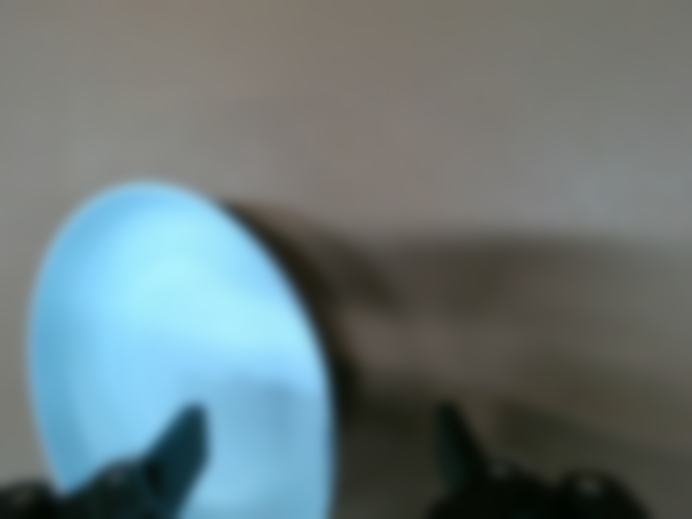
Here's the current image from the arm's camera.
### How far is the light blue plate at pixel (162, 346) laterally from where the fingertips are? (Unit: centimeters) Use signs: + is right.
-9.2

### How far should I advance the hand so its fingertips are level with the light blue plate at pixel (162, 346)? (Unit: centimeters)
6.9

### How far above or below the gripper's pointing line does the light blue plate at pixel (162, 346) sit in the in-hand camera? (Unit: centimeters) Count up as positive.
0.5

